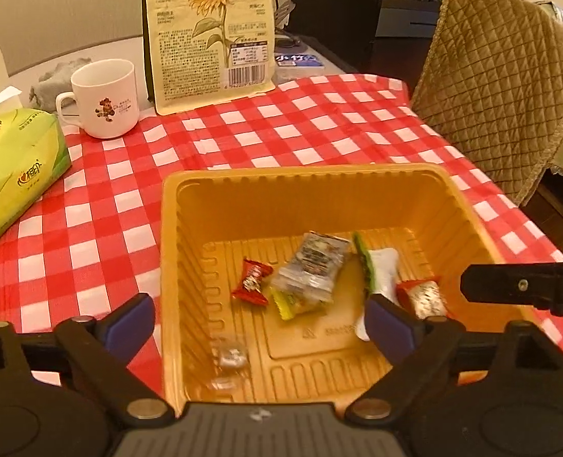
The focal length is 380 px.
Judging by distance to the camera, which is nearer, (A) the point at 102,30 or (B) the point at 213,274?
(B) the point at 213,274

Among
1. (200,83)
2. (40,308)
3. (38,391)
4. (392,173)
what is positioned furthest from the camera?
(200,83)

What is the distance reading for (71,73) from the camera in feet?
1.675

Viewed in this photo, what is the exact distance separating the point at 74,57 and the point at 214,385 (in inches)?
26.27

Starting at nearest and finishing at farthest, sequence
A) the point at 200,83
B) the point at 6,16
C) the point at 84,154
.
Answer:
the point at 84,154
the point at 200,83
the point at 6,16

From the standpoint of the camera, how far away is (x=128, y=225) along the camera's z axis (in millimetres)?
357

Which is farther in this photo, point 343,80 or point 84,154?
point 343,80

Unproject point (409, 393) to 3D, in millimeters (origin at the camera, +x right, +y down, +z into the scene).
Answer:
(25, 32, 66)

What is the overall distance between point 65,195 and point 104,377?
1.215 ft

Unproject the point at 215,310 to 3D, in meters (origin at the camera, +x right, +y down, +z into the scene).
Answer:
(-0.053, 0.067, 0.305)

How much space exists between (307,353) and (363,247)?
0.104 meters

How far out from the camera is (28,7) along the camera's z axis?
0.782 metres

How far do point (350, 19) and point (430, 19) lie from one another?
2816mm

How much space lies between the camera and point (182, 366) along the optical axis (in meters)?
0.205

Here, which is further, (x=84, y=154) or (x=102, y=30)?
(x=102, y=30)

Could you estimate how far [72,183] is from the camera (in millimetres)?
386

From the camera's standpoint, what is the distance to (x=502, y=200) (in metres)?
0.446

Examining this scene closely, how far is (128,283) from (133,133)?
0.759 ft

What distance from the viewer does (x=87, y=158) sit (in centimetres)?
41.2

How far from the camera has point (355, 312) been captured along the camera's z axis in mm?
319

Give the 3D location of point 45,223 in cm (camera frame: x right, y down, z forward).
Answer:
(-24.4, -0.3, 34.5)

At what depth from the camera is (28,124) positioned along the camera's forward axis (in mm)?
325

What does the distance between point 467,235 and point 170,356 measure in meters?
0.267
